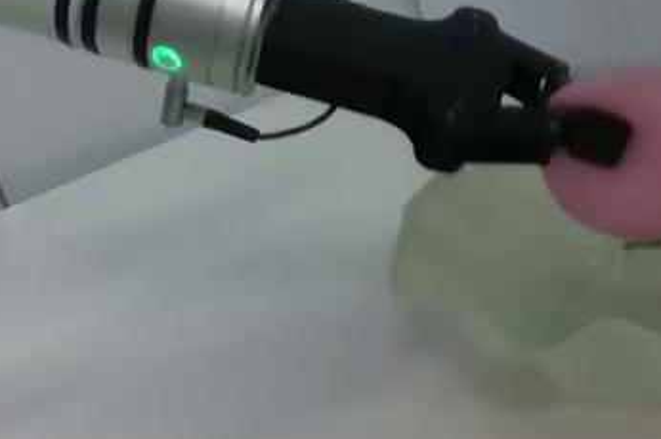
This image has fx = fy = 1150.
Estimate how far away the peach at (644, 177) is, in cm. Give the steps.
Real size ≈ 6.4 cm
Opposite edges: (644, 67), (644, 241)
Size in the image = 241 − 67 = 174 px
Distance from the camera = focal length × real size / size in the image = 1150 × 6.4 / 174 = 42.3 cm
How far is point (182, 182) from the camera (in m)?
0.812
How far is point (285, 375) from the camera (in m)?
0.543
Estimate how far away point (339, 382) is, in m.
0.524
